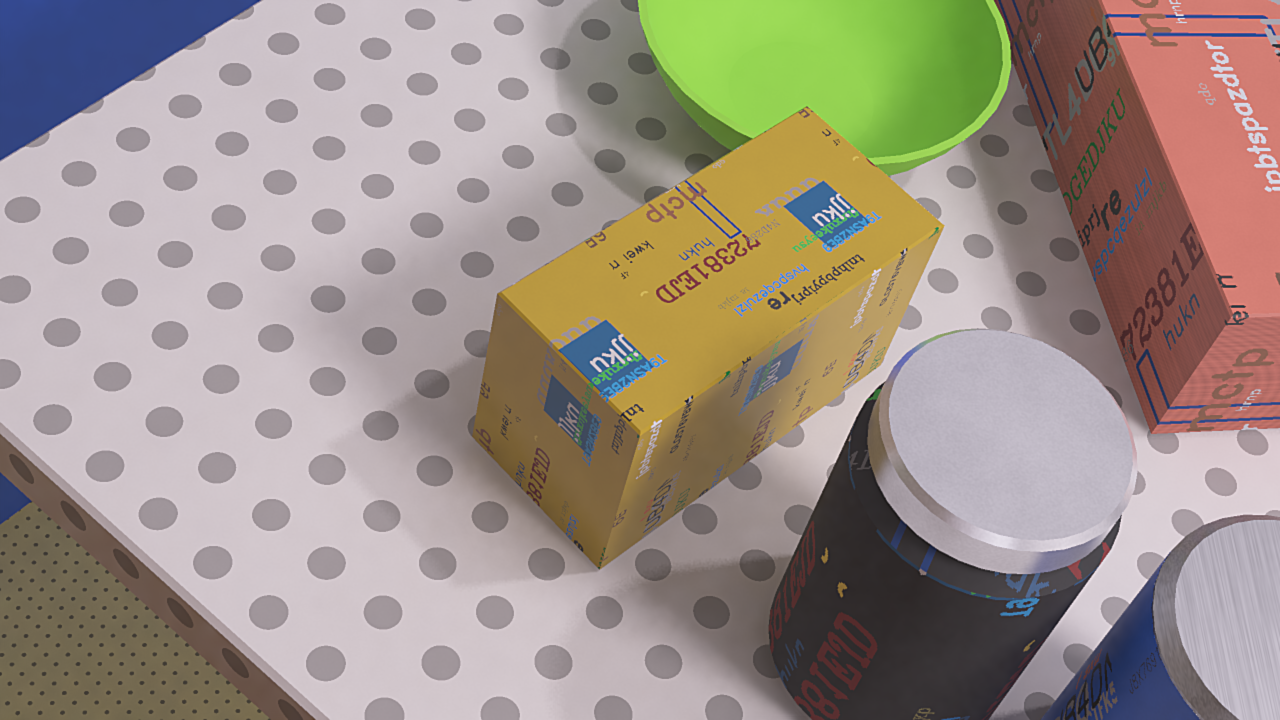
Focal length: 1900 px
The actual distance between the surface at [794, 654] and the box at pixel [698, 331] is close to 9.7 cm.
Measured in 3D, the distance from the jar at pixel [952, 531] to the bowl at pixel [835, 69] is 29.5 cm.
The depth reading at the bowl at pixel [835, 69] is 71.6 cm.
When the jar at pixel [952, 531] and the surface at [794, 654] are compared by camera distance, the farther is the surface at [794, 654].
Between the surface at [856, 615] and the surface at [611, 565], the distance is 9.8 cm.
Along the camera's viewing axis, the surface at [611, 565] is 57.8 cm out.
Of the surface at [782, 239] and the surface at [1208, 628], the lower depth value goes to the surface at [1208, 628].
